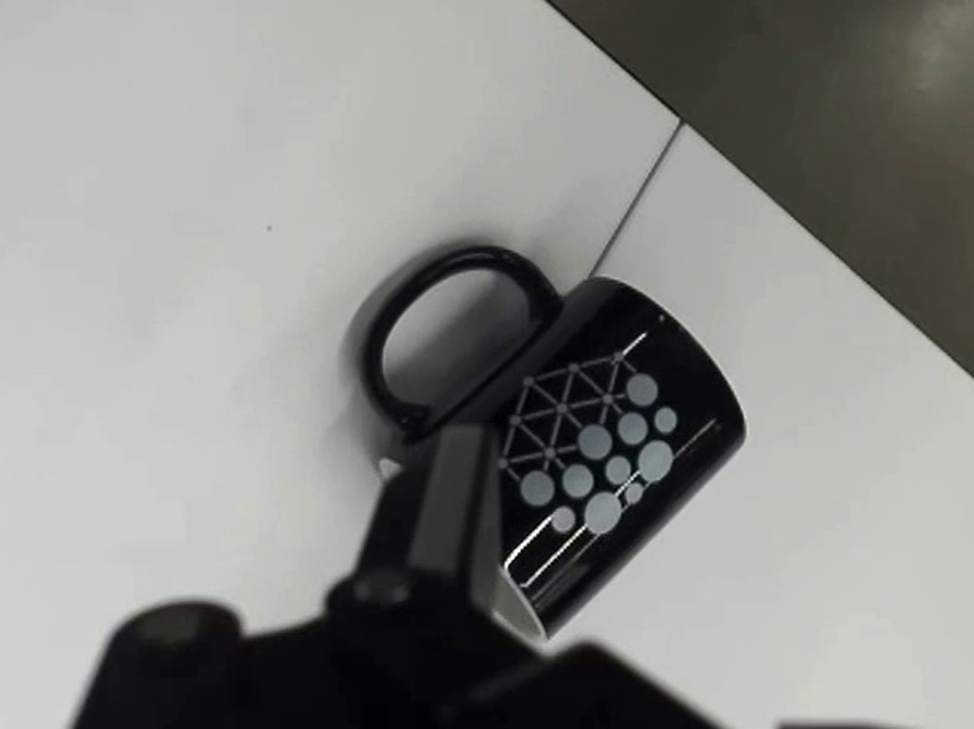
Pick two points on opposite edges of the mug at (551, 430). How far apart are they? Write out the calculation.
Real size ≈ 12.3 cm
Endpoints: (404, 280), (652, 533)
Apparent size = √((652 - 404)² + (533 - 280)²) = 354 px
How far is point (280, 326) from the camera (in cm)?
39.5
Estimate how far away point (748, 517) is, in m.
0.498
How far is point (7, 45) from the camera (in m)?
0.350
